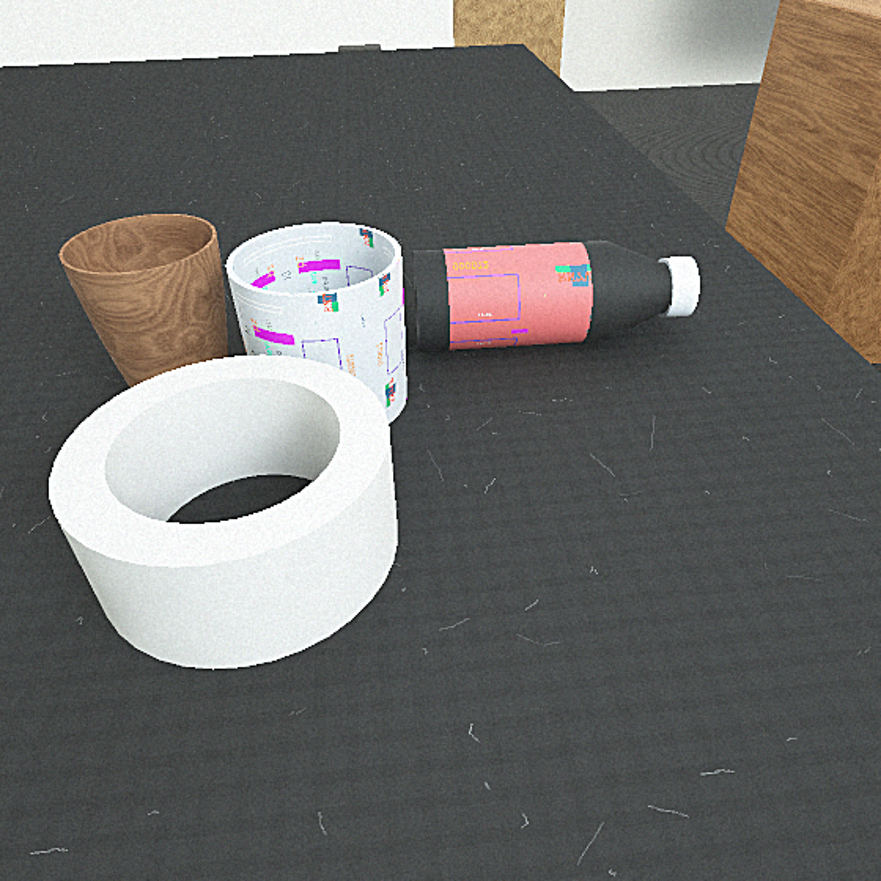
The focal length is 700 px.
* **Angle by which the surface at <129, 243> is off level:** 86 deg
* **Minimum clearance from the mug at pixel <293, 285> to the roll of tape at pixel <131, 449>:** 0.005 meters
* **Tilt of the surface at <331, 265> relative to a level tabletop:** 89 deg
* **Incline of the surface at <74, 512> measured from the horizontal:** 0 deg
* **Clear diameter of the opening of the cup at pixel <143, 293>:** 0.061 meters
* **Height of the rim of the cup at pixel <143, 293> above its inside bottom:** 0.071 meters
